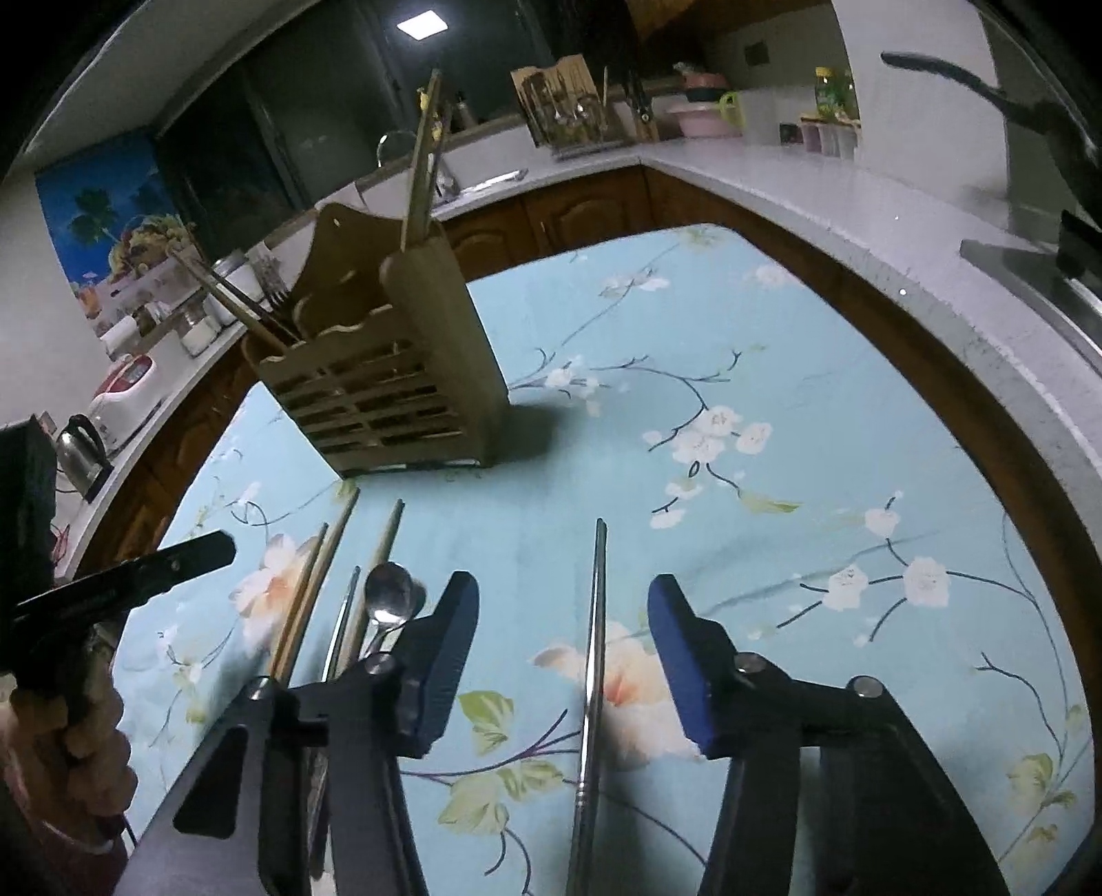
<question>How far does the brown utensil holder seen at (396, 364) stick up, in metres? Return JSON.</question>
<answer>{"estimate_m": 0.162}</answer>
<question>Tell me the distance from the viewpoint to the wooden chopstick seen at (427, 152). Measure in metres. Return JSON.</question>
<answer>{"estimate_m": 0.170}</answer>
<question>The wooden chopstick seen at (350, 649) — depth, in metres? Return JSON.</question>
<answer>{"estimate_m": 0.197}</answer>
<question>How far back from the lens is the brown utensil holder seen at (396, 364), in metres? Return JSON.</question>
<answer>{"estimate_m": 0.216}</answer>
